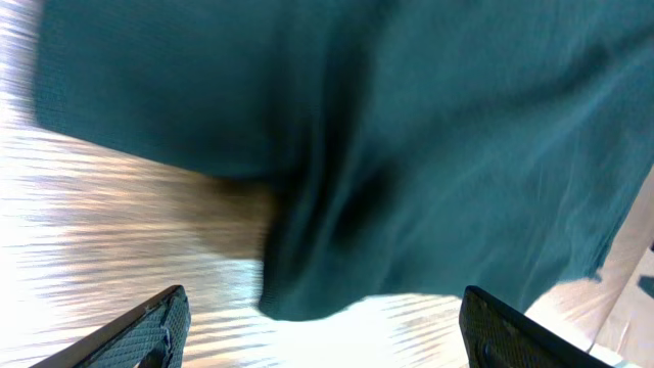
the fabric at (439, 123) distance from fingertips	4.5 inches
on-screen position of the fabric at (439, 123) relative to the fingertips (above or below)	above
